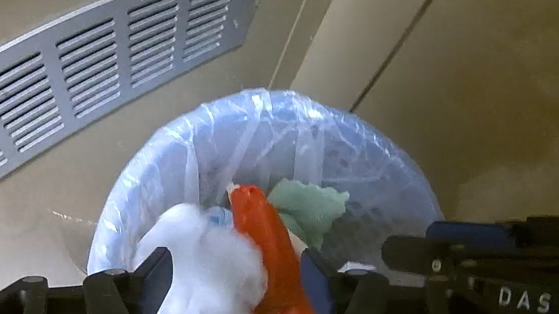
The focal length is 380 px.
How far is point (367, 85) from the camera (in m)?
0.323
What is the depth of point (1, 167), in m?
0.174
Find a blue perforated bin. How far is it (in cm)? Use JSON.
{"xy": [127, 198], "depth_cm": 21.5}
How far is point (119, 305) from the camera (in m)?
0.082
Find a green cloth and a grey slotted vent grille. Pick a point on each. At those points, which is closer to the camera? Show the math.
Green cloth: at (308, 205), depth ≈ 31.7 cm
Grey slotted vent grille: at (72, 72), depth ≈ 16.4 cm
Comparison: 16.4 < 31.7
Closer: grey slotted vent grille
